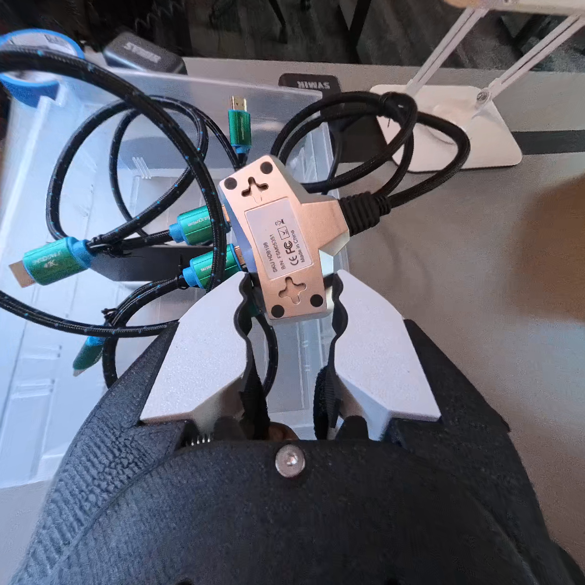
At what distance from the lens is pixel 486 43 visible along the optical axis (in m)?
1.763

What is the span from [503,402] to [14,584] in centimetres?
36.1

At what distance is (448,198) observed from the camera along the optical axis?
341mm

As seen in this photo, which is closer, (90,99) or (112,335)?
(112,335)

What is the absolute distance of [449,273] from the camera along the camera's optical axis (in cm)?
30.5

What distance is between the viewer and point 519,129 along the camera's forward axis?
0.408 metres

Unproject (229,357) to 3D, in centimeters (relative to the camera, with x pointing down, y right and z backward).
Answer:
(2.0, -2.0, -7.7)

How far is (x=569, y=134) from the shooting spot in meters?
0.423

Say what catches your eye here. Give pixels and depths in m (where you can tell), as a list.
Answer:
- silver HDMI switch [278, 237]: 0.129 m
- clear plastic bin [37, 341]

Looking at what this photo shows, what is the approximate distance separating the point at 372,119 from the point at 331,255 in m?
0.343

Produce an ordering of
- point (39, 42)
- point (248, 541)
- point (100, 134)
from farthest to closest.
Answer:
point (39, 42)
point (100, 134)
point (248, 541)

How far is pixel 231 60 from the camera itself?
0.358 metres

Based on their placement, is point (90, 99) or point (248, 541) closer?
point (248, 541)

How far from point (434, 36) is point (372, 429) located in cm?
262.2

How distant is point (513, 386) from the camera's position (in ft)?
0.891

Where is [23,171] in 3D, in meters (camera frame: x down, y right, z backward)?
(-0.078, -0.174, -0.159)

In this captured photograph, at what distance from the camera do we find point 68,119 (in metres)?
0.189

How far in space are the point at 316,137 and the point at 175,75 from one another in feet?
0.407
